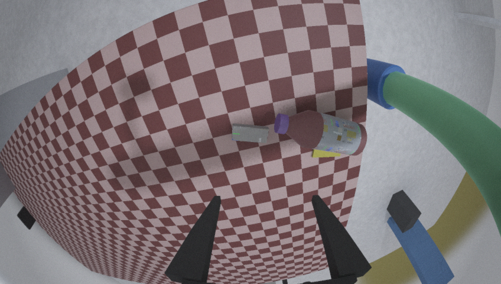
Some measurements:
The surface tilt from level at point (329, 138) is 6°.
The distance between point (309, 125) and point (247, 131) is 0.099 m.
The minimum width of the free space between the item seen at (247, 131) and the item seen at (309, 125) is 0.014 m.
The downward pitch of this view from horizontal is 60°.
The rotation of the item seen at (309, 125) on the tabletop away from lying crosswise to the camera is 12°.
